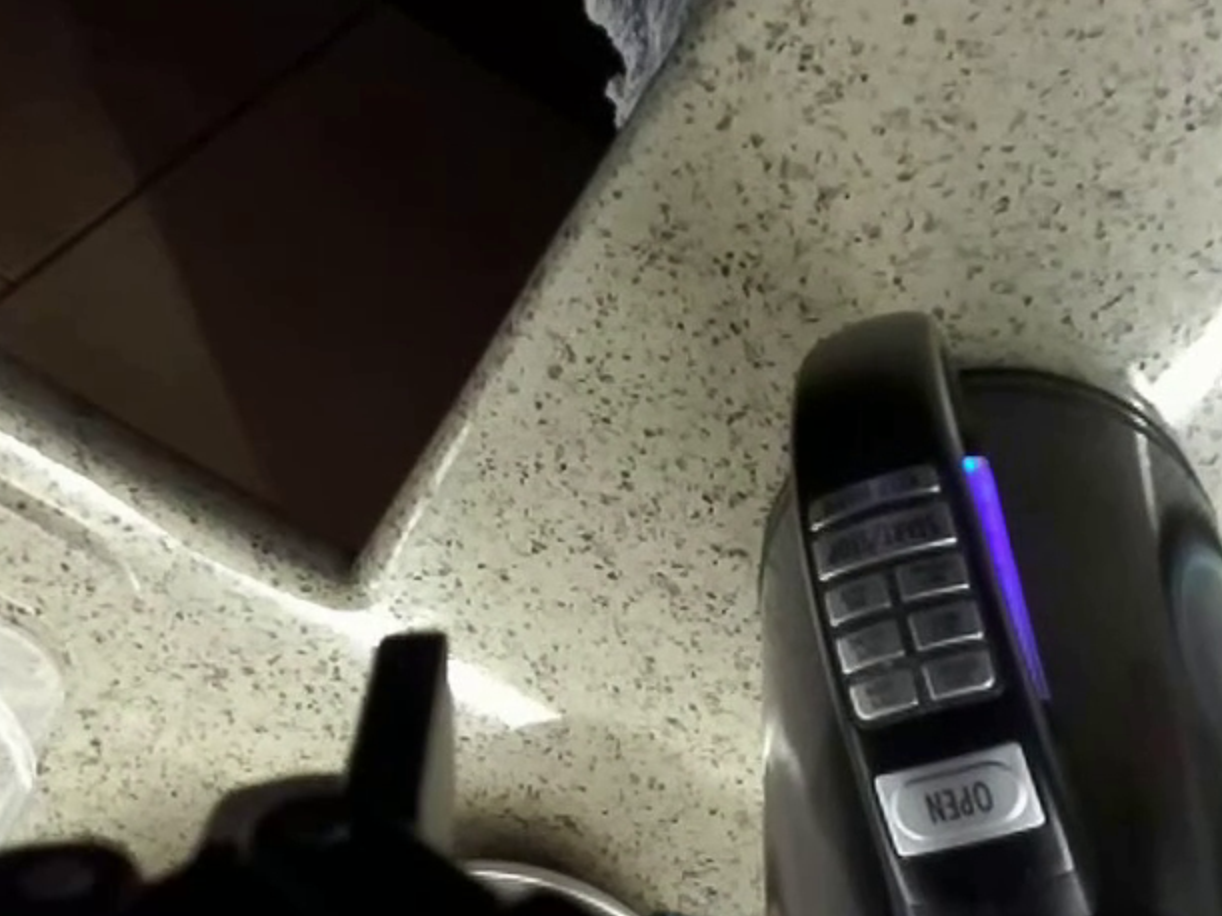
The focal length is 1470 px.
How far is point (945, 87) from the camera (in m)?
0.44
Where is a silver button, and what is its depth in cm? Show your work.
Pixel: (899, 485)
Endpoints: (809, 513), (936, 475)
Size in the image = sqrt((936 - 809)^2 + (513 - 475)^2) = 133 px
Physical size: about 2.7 cm
Depth = focal length * physical size / size in the image = 1470 * 2.7 / 133 = 29.8 cm
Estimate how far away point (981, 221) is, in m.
0.46
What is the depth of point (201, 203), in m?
0.79
